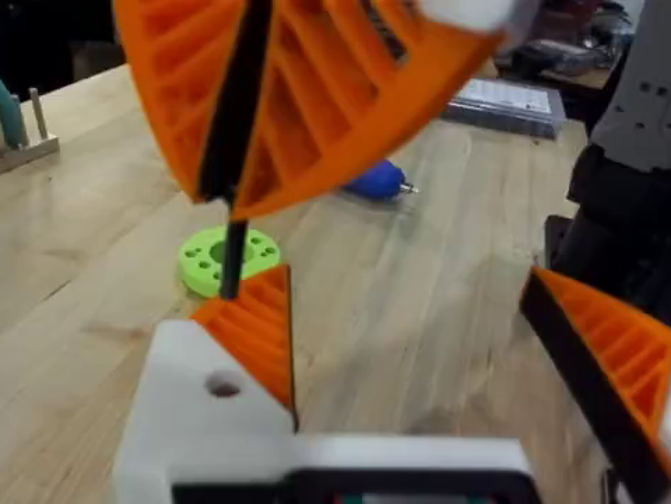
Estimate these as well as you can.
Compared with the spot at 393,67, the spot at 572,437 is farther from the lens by 0.256 m.
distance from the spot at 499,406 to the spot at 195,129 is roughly 0.318 m
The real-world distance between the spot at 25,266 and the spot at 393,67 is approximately 0.417 m.
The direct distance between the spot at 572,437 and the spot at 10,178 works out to 0.570 m.
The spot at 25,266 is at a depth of 0.411 m.
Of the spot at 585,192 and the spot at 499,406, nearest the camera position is the spot at 499,406.
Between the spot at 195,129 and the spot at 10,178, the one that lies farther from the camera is the spot at 10,178.
